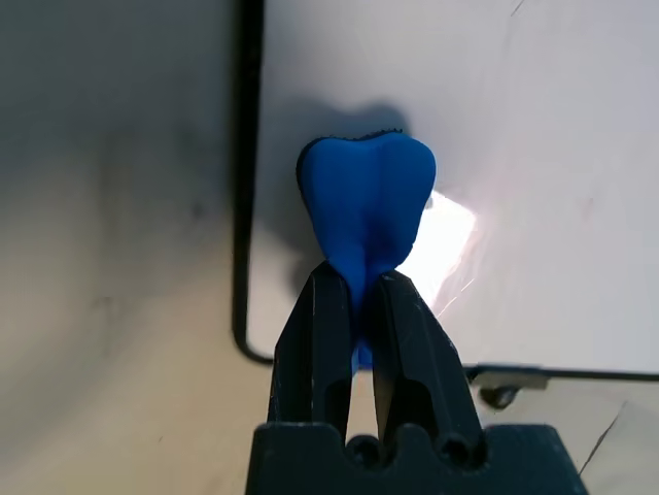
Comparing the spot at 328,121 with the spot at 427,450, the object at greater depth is the spot at 328,121.
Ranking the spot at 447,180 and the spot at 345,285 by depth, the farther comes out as the spot at 447,180.
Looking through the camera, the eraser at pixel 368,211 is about 4 inches away.
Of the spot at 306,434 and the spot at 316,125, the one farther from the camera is the spot at 316,125.
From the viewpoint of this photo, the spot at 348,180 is 4 inches away.
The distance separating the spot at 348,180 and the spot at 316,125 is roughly 1 inch.
